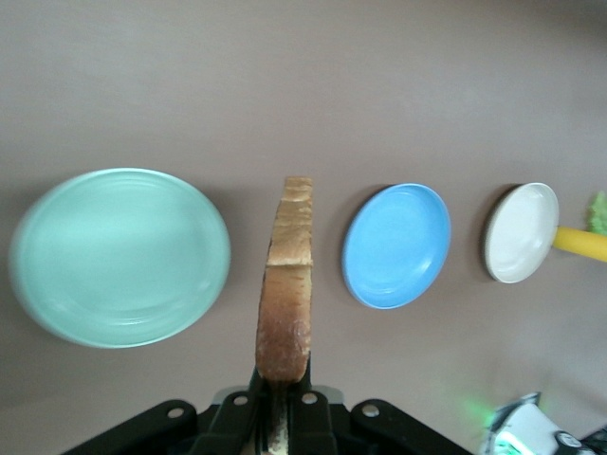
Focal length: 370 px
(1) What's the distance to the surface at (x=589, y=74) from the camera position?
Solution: 26.4 in from the camera.
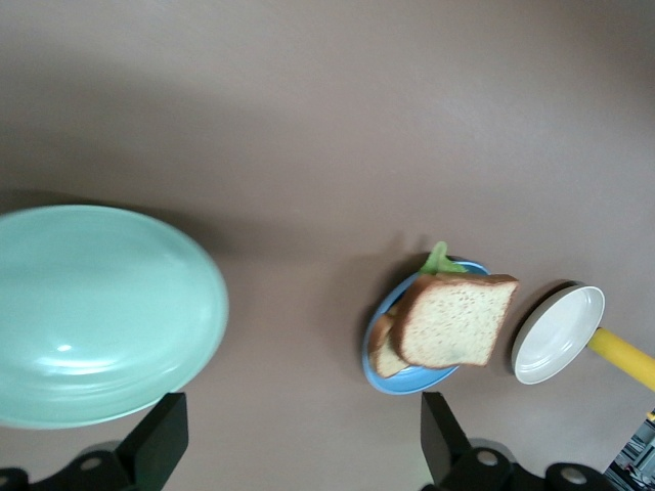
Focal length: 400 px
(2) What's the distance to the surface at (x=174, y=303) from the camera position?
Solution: 13.4 in from the camera.
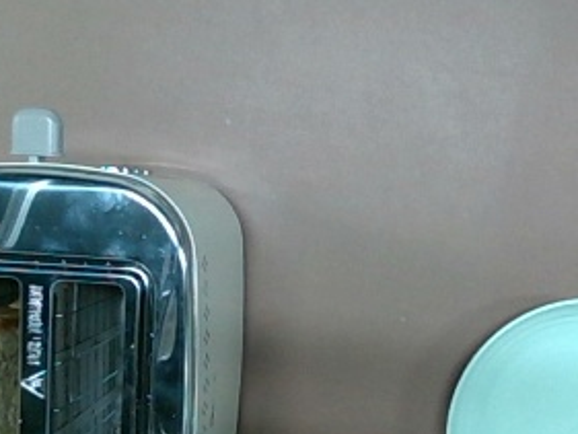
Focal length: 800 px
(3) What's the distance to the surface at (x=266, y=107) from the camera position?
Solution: 22.6 in from the camera.
